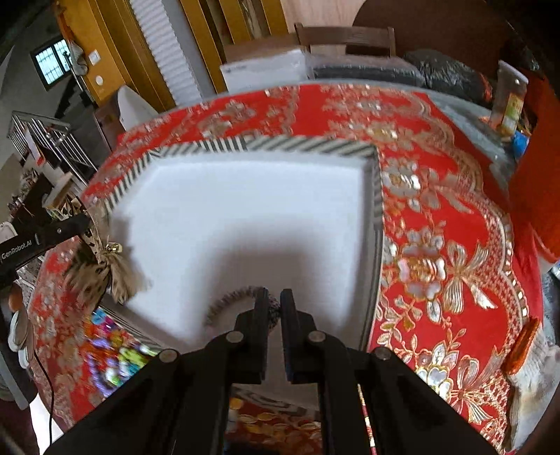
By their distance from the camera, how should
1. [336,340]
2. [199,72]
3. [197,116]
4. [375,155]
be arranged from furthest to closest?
1. [199,72]
2. [197,116]
3. [375,155]
4. [336,340]

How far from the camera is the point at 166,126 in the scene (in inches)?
17.44

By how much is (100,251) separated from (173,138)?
0.302 meters

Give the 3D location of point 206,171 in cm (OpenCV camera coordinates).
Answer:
(-8.4, -8.9, 26.3)

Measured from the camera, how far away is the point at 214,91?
1025mm

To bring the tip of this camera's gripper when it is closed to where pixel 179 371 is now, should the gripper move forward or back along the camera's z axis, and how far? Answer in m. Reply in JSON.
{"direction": "back", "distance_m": 0.070}

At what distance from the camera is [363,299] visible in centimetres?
14.1

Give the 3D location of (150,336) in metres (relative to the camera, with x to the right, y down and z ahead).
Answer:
(-0.108, 0.088, 0.157)

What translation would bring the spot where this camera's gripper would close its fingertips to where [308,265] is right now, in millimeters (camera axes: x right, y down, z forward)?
(29, -16, 37)

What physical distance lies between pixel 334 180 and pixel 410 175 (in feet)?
0.305

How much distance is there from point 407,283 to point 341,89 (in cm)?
41.5

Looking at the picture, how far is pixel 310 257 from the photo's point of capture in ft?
0.556

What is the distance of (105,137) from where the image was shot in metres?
0.967

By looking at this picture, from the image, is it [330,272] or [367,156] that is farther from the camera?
[367,156]

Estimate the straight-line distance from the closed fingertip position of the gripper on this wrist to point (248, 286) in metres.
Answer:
0.042

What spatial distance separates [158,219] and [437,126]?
17.62 inches

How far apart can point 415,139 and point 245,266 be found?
286 mm

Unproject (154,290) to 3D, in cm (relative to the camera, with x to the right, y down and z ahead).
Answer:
(-11.3, 5.0, 18.3)

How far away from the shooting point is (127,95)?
2.439 ft

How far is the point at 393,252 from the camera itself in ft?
0.513

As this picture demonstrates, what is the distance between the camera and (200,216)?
0.727 feet

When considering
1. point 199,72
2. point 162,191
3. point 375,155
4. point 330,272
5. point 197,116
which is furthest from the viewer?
point 199,72

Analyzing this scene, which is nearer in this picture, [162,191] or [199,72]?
[162,191]

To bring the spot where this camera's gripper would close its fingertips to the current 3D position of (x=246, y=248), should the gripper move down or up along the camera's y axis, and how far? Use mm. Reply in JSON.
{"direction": "up", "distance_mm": 29}

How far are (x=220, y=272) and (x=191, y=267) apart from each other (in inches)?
1.25

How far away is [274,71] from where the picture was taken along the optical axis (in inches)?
18.62

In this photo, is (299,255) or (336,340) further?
(299,255)
